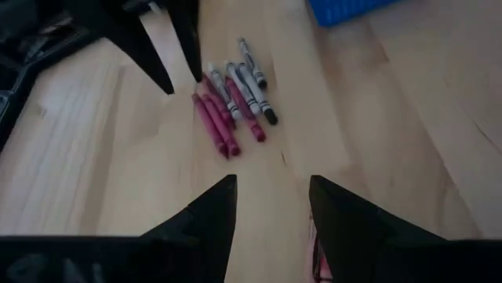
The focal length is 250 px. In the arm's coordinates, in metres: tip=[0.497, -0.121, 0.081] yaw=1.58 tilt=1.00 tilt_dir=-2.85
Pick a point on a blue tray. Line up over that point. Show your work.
Blue tray: pixel (326, 12)
Going straight down, the gripper lands at: (315, 230)
Offset right in the picture ≈ 0.044 m
Offset up in the picture ≈ 0.176 m
Picture right, in the arm's axes = (cos(yaw), sin(yaw)) = (cos(1.58), sin(1.58)) = (-0.009, 1.000)
Picture up, in the arm's axes = (-sin(yaw), cos(yaw)) = (-1.000, -0.009)
Move = offset right * picture right + offset up * picture up = 0.044 * (-0.009, 1.000) + 0.176 * (-1.000, -0.009) = (-0.176, 0.042) m
Goal = tip + move = (0.497, -0.121) + (-0.176, 0.042) = (0.321, -0.079) m
Length of the move = sqrt((-0.176)^2 + 0.042^2) = 0.181 m
Lined up before the move (within 0.02 m)? 0.181 >= 0.02, so no
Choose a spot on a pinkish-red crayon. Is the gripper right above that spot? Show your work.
Pinkish-red crayon: pixel (223, 130)
Going straight down, the gripper lands at: (315, 230)
Offset right in the picture ≈ -0.066 m
Offset up in the picture ≈ 0.092 m
Picture right, in the arm's axes = (cos(yaw), sin(yaw)) = (cos(1.58), sin(1.58)) = (-0.009, 1.000)
Picture up, in the arm's axes = (-sin(yaw), cos(yaw)) = (-1.000, -0.009)
Move = offset right * picture right + offset up * picture up = -0.066 * (-0.009, 1.000) + 0.092 * (-1.000, -0.009) = (-0.091, -0.067) m
Goal = tip + move = (0.497, -0.121) + (-0.091, -0.067) = (0.406, -0.188) m
Length of the move = sqrt((-0.091)^2 + (-0.067)^2) = 0.113 m
Lined up (within 0.02 m)? 0.113 >= 0.02, so no
